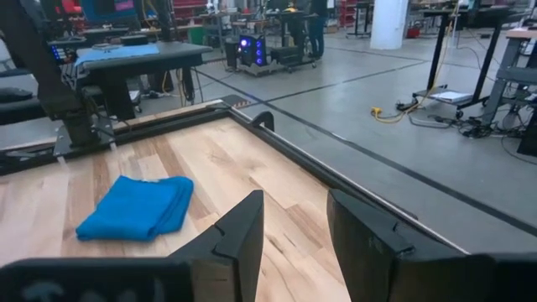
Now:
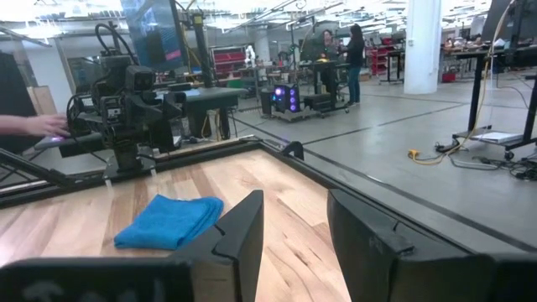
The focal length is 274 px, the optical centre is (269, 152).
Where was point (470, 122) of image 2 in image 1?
[429, 81]
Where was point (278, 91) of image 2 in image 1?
[243, 43]
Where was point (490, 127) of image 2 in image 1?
[446, 86]
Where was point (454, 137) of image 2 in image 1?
[414, 95]
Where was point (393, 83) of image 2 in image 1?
[360, 37]
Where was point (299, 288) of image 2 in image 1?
[275, 277]
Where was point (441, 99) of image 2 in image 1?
[405, 55]
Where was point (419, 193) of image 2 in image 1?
[378, 150]
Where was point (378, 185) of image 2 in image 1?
[343, 143]
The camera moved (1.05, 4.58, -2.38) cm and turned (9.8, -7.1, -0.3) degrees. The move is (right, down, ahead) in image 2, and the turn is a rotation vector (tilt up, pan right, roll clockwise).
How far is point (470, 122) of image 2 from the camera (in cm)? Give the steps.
In image 1: (429, 81)
Lens distortion: small
With the camera's turn undone = (429, 81) rotated by (-9.8, 7.1, 0.3) degrees = (473, 126)
Disparity in y = 126 - 122 = 4 px, too small to triangulate
Depth ≈ 328.3 cm
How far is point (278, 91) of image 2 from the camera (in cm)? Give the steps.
In image 1: (243, 43)
Lens distortion: small
With the camera's turn undone = (243, 43) rotated by (-9.8, 7.1, 0.3) degrees = (278, 95)
Disparity in y = 95 - 91 = 4 px, too small to triangulate
Depth ≈ 523.3 cm
